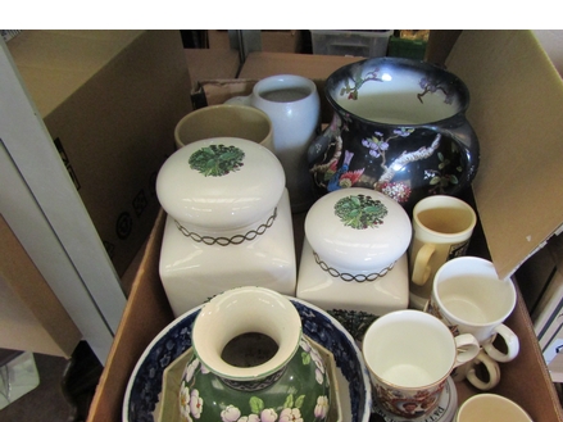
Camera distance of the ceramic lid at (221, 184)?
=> approximately 589 millimetres
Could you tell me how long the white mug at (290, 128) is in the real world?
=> approximately 147 millimetres
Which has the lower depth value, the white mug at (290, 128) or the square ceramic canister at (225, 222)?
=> the square ceramic canister
